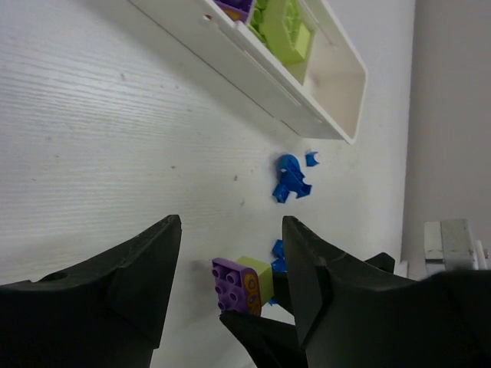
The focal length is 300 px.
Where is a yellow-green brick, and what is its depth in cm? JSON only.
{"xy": [263, 270], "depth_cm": 24.7}
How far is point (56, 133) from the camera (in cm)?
17.5
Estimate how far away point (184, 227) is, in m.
0.247
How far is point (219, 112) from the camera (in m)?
0.267
